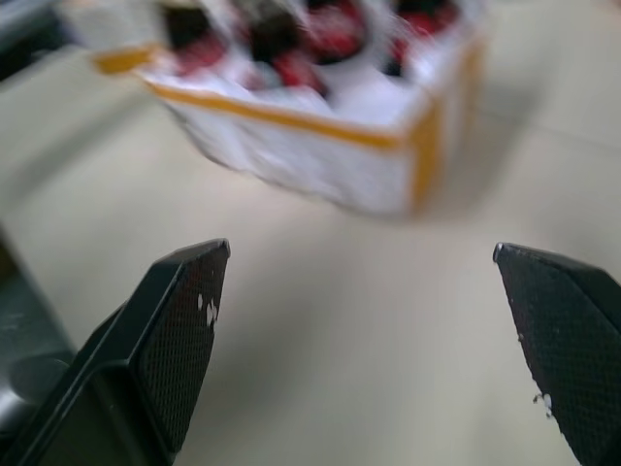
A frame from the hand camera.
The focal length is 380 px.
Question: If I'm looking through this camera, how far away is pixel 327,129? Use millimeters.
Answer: 249 millimeters

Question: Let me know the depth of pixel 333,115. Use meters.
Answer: 0.245 meters

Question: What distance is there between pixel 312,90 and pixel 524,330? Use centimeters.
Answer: 22.4 centimeters

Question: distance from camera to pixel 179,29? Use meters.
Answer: 0.307 meters

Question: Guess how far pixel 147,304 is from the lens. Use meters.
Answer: 0.065 meters

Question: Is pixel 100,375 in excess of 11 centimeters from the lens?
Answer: no

